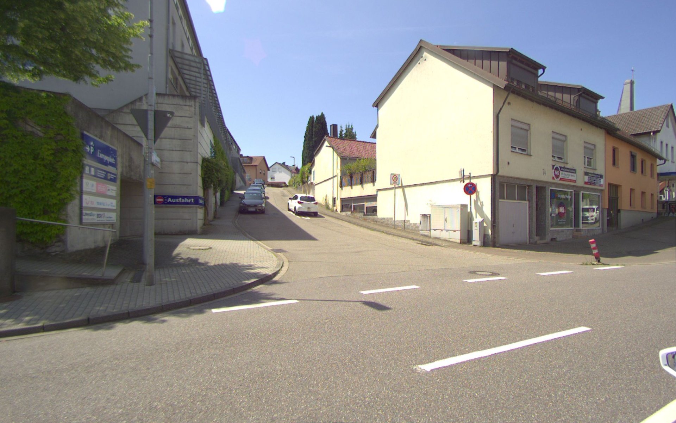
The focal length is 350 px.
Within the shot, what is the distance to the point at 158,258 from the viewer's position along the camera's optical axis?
9.90 metres

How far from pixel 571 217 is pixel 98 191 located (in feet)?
79.3

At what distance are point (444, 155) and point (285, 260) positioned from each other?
428 inches

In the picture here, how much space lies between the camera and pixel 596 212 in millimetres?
22908

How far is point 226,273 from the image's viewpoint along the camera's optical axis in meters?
8.47

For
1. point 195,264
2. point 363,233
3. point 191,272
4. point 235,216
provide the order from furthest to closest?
point 235,216 > point 363,233 > point 195,264 > point 191,272

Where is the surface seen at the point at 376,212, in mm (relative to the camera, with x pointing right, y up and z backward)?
(2433, 117, -23305)

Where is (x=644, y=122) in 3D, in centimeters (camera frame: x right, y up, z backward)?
(2965, 855, -3382)

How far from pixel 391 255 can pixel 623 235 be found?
736 inches

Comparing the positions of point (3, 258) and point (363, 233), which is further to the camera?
point (363, 233)

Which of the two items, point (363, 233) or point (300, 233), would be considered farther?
point (363, 233)

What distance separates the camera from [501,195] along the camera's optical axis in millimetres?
16809

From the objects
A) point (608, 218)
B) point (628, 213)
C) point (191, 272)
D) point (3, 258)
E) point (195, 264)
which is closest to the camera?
point (3, 258)

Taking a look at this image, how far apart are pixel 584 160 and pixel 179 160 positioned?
24146mm

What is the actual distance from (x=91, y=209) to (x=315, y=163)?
2653 cm

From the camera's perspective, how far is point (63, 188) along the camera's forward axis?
819 centimetres

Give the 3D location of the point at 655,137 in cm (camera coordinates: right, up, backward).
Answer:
(3048, 713, -3359)

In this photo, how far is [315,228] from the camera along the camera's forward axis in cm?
1892

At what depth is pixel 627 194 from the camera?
27100mm

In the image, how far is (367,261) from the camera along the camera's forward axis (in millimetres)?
10818

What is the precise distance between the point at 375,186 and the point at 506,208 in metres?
8.76

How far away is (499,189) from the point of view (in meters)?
16.8

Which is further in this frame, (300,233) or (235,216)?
(235,216)
